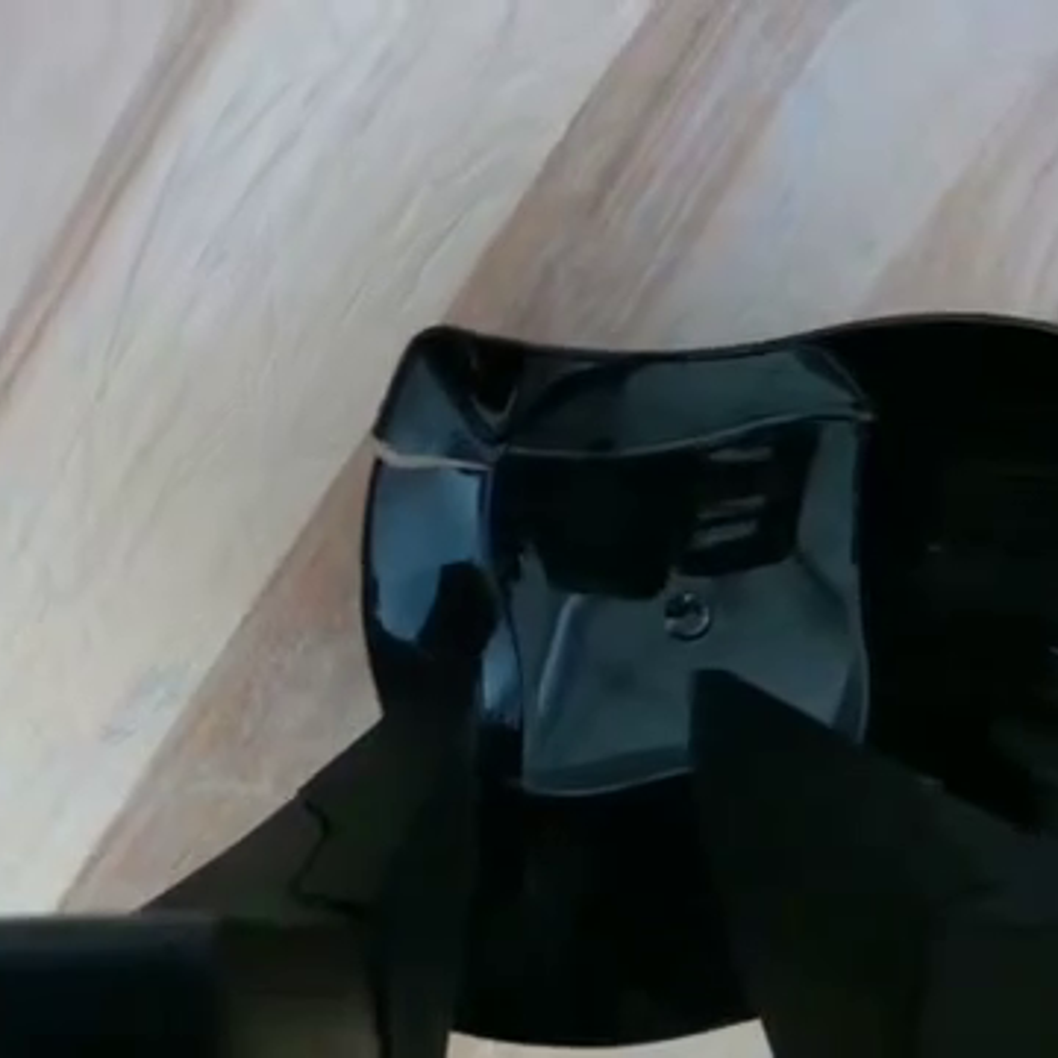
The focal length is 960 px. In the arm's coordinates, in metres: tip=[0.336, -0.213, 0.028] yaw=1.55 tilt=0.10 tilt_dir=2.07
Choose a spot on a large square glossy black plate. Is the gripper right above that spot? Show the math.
Large square glossy black plate: pixel (771, 559)
Where the gripper would land: (572, 706)
Error right in the image ~ 0.023 m
Error up in the image ~ 0.016 m
Image right, in the arm's axes = (cos(yaw), sin(yaw)) = (cos(1.55), sin(1.55)) = (0.021, 1.000)
Image up, in the arm's axes = (-sin(yaw), cos(yaw)) = (-1.000, 0.021)
Move = error right * image right + error up * image up = 0.023 * (0.021, 1.000) + 0.016 * (-1.000, 0.021) = (-0.016, 0.023) m
Goal = tip + move = (0.336, -0.213) + (-0.016, 0.023) = (0.320, -0.190) m
Length of the move = sqrt((-0.016)**2 + 0.023**2) = 0.028 m
Lined up (within 0.02 m)? 0.028 >= 0.02, so no
